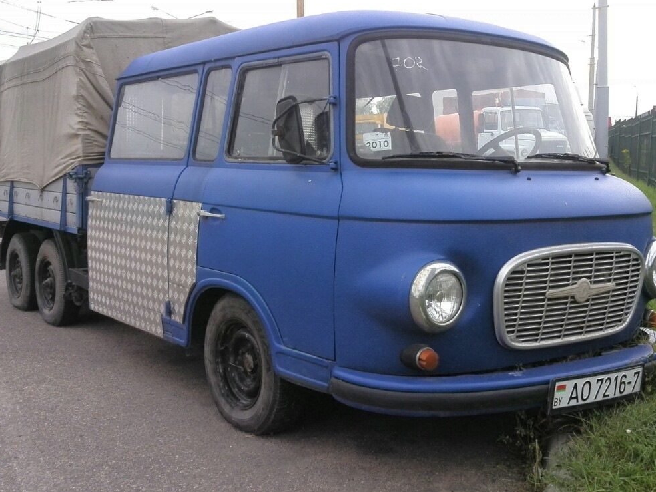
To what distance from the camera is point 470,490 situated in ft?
12.7

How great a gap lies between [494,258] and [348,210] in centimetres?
69

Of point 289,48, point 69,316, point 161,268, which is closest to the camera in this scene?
point 289,48

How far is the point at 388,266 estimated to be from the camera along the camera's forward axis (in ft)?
11.7

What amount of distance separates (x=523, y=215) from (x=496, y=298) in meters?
0.40

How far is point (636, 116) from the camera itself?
2345 centimetres

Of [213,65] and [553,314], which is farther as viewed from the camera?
[213,65]

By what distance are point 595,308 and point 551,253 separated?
0.46 m

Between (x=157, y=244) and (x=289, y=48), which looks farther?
(x=157, y=244)

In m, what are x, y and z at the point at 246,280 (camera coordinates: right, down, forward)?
(-0.43, 0.18, 4.36)

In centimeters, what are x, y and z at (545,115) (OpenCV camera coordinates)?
(122, -73, 455)

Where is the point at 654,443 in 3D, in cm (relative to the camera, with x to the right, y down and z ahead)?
(145, 88, 364)

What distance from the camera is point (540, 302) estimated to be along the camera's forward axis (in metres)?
3.75

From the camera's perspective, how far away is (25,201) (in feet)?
24.5

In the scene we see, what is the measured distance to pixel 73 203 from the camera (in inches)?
254

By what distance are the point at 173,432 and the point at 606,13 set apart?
20.6 m

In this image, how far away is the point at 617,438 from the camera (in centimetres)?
372

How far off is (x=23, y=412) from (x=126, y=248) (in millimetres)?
1249

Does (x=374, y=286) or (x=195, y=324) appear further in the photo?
(x=195, y=324)

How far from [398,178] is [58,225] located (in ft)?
12.6

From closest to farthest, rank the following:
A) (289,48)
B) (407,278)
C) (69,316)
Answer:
(407,278) → (289,48) → (69,316)

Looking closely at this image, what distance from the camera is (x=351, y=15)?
13.4 ft

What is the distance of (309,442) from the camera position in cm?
446
